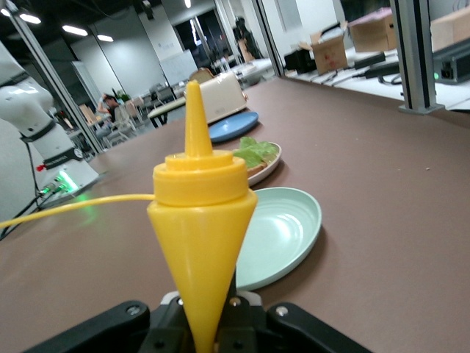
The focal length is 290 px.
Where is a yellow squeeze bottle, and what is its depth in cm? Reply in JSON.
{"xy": [201, 209], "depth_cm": 9.9}
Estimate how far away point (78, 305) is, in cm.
41.5
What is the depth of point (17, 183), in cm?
126.9
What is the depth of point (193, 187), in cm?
10.1
